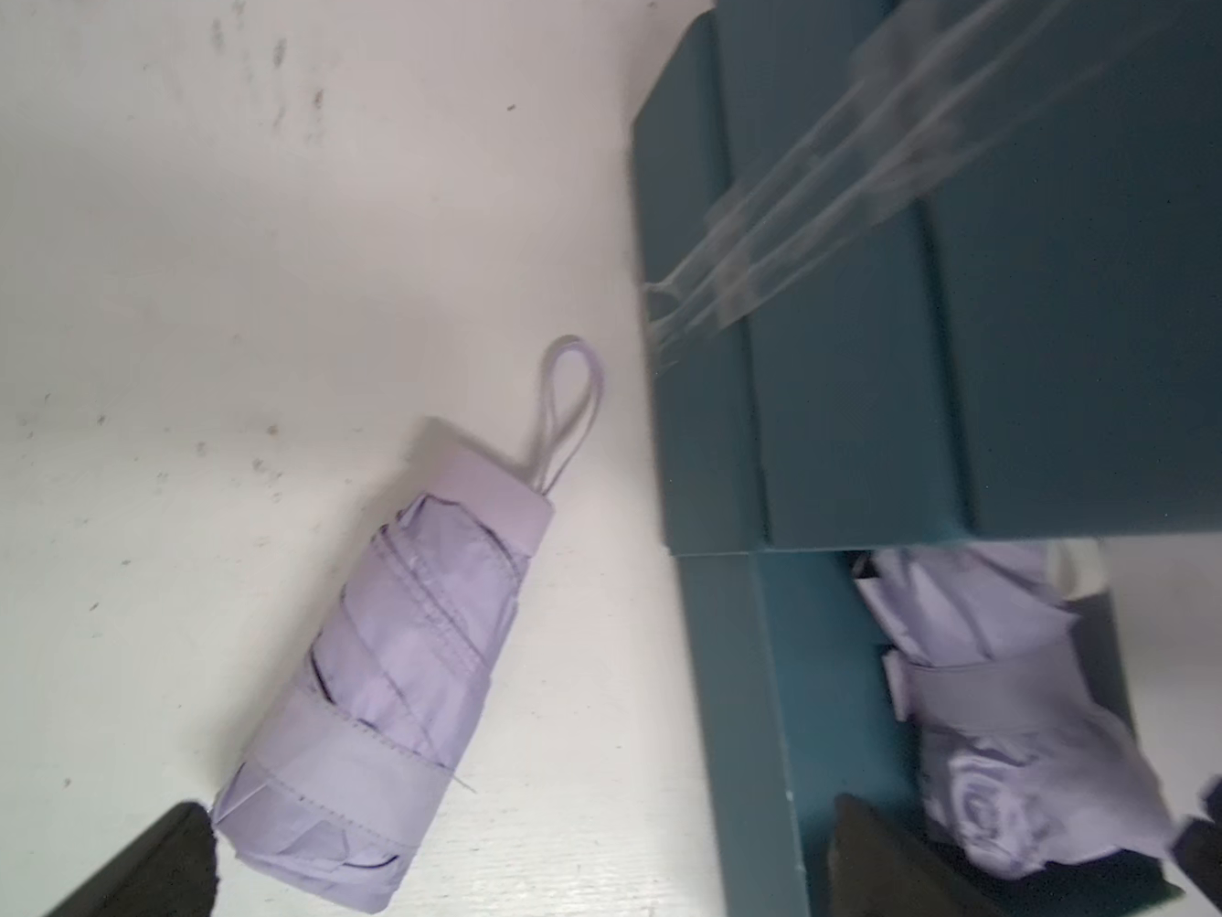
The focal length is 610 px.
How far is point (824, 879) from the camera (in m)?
0.234
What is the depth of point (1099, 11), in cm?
11.8
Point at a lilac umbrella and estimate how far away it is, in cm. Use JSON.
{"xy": [325, 809], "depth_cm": 21.0}
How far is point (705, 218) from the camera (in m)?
0.249
